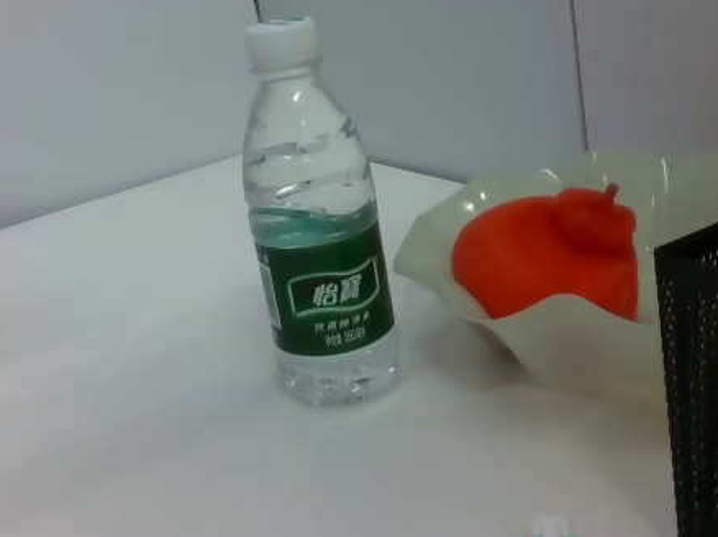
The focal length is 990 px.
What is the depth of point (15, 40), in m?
0.85
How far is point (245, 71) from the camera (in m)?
0.96
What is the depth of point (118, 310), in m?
0.62
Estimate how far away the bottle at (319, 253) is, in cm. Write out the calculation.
True size ≈ 17.6 cm
Endpoints: (282, 19), (343, 403)
Size in the image = √((343 − 282)² + (403 − 19)²) = 389 px
Distance from the camera = focal length × true size / size in the image = 990 × 17.6 / 389 = 44.8 cm
